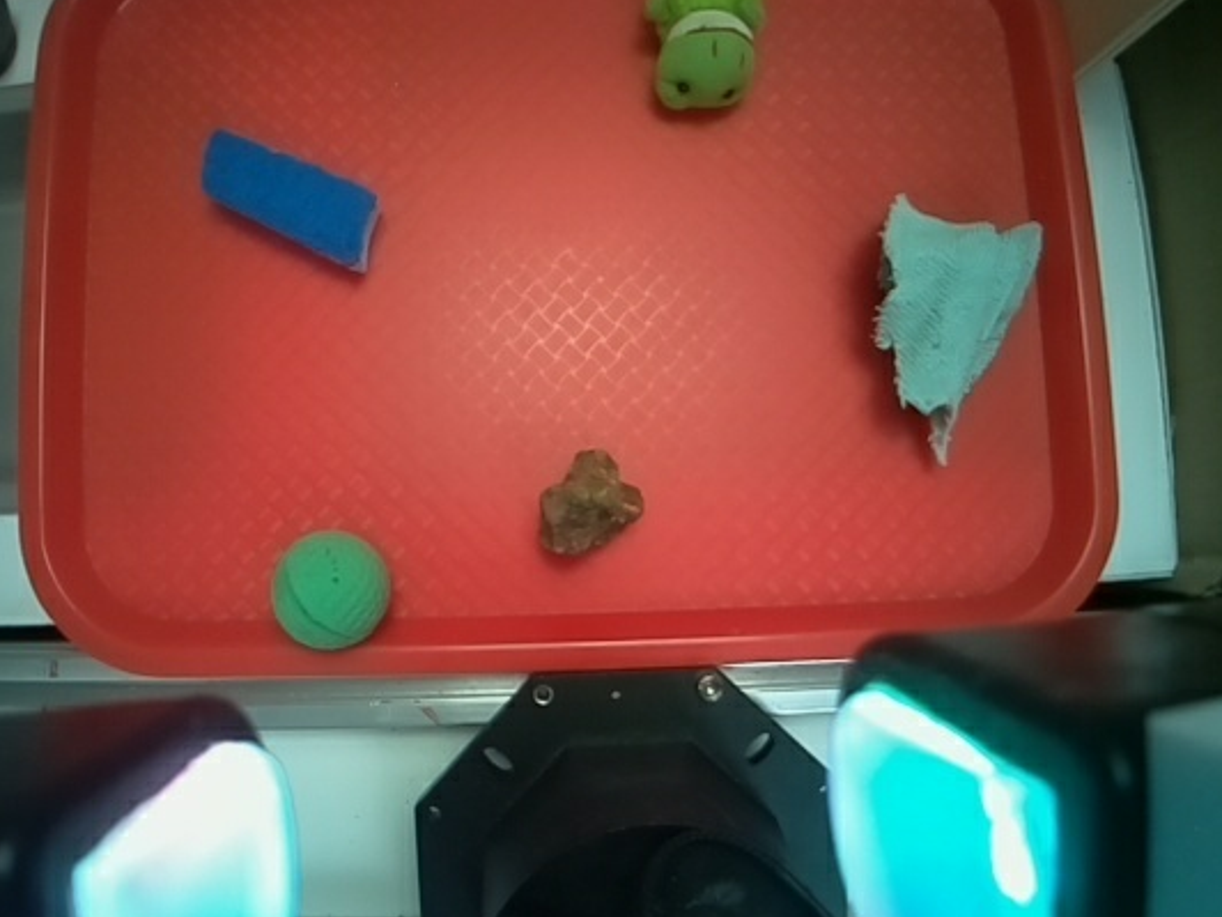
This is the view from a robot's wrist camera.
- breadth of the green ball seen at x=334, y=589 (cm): 4.0
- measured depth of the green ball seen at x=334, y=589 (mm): 253
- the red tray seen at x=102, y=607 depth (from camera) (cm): 27.2
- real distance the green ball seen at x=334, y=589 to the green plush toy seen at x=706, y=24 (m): 0.235
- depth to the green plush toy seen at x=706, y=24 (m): 0.261
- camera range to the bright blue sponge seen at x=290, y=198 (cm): 27.2
